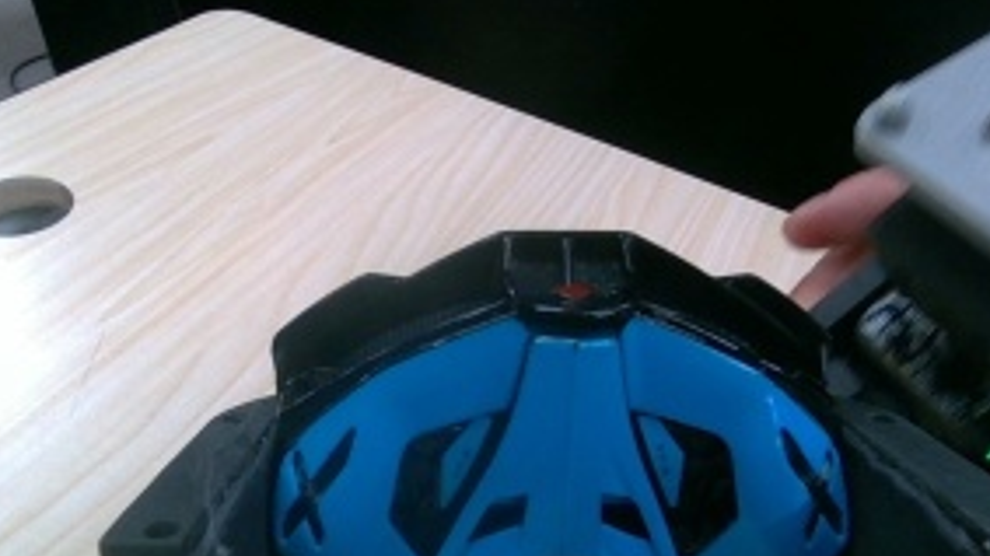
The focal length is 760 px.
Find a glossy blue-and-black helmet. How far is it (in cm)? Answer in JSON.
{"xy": [561, 505], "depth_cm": 7.4}
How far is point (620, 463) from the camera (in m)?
0.07
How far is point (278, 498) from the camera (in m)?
0.08
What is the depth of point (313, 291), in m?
0.35
